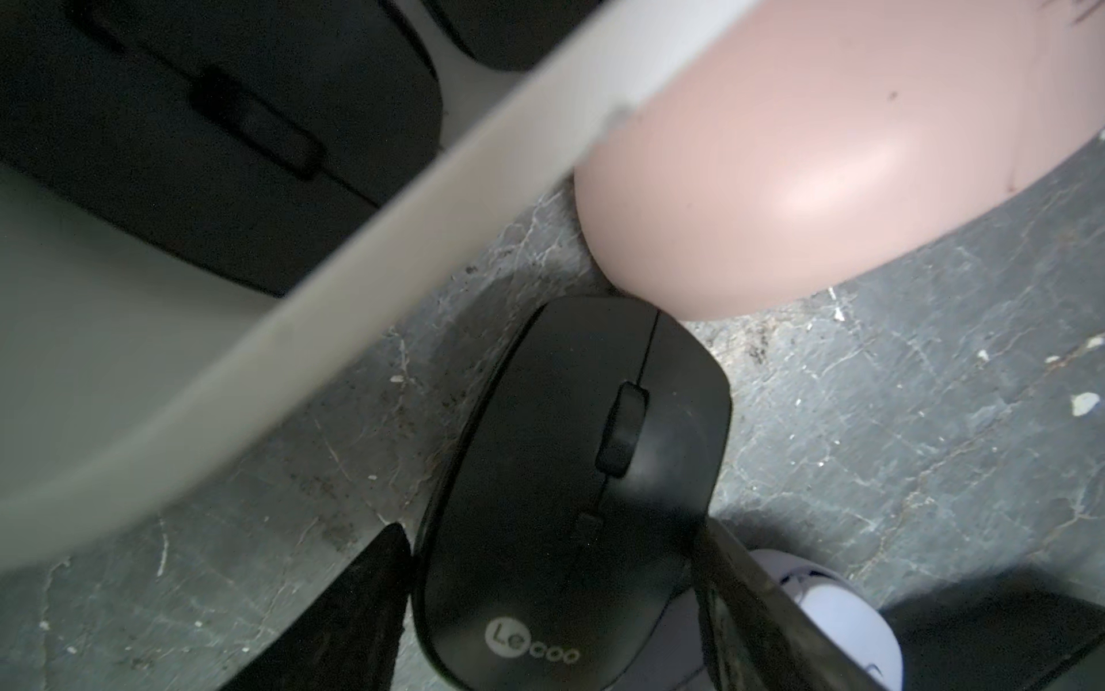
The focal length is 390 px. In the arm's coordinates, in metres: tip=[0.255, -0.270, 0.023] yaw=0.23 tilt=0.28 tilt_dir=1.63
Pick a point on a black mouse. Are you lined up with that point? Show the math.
Black mouse: pixel (574, 467)
Spot straight below the gripper: (552, 549)
Offset right in the picture ≈ 0.004 m
Offset up in the picture ≈ 0.027 m
Picture right, in the arm's axes = (cos(yaw), sin(yaw)) = (cos(0.23), sin(0.23)) = (0.974, 0.228)
Picture up, in the arm's axes = (-sin(yaw), cos(yaw)) = (-0.228, 0.974)
Move = offset right × picture right + offset up × picture up = 0.004 × (0.974, 0.228) + 0.027 × (-0.228, 0.974) = (-0.002, 0.027) m
Target = tip + move = (0.255, -0.270) + (-0.002, 0.027) = (0.253, -0.243) m
Distance to move = √((-0.002)² + 0.027²) = 0.027 m
Lined up (within 0.02 m)? 0.027 ≥ 0.02, so no
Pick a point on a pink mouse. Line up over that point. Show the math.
Pink mouse: pixel (777, 179)
Spot straight below the gripper: (552, 549)
Offset right in the picture ≈ 0.035 m
Offset up in the picture ≈ 0.077 m
Picture right, in the arm's axes = (cos(yaw), sin(yaw)) = (cos(0.23), sin(0.23)) = (0.974, 0.228)
Picture up, in the arm's axes = (-sin(yaw), cos(yaw)) = (-0.228, 0.974)
Move = offset right × picture right + offset up × picture up = 0.035 × (0.974, 0.228) + 0.077 × (-0.228, 0.974) = (0.017, 0.083) m
Target = tip + move = (0.255, -0.270) + (0.017, 0.083) = (0.272, -0.187) m
Distance to move = √(0.017² + 0.083²) = 0.085 m
Already lined up (within 0.02 m)? 0.085 ≥ 0.02, so no
